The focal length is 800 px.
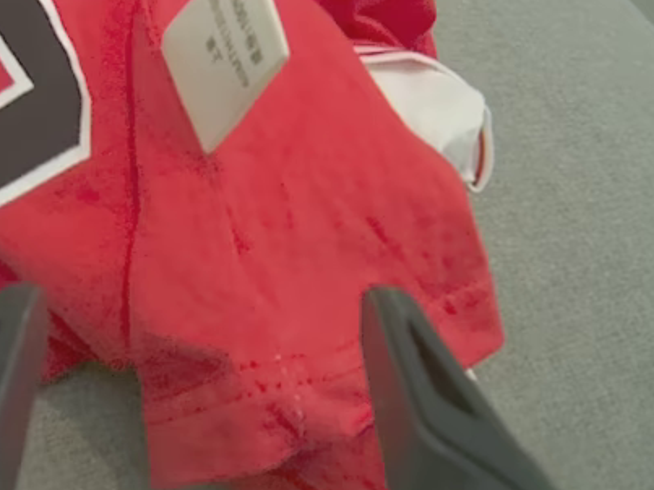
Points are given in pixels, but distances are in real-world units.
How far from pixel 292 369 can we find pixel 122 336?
1.35 inches

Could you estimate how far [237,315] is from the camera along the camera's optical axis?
0.142 metres

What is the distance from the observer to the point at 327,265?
15.8 cm

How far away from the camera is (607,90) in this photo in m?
0.465

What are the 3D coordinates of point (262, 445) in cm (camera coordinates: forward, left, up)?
(13.9, 1.1, -3.5)

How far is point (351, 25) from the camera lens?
9.97 inches

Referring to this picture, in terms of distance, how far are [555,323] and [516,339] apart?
27 mm

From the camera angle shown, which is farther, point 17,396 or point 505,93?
point 505,93

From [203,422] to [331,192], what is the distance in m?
0.053

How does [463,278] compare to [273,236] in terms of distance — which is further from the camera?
[463,278]

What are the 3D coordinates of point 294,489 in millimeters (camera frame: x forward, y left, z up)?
(175, 7, -54)

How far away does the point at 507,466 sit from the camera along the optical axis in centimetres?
7.9

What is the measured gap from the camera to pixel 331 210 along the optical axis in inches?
6.40

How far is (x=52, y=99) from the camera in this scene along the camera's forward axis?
6.02 inches

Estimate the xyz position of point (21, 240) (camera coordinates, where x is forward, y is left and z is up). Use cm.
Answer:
(14.1, 5.7, 0.1)

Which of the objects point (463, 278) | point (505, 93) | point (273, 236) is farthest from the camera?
point (505, 93)

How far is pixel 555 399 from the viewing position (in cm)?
27.8

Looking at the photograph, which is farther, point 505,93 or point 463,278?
point 505,93

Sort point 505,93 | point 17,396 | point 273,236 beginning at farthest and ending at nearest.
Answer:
1. point 505,93
2. point 273,236
3. point 17,396

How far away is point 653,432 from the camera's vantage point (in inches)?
12.03

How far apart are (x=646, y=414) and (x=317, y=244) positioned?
19.9 cm

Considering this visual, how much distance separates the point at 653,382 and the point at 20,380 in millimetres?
282
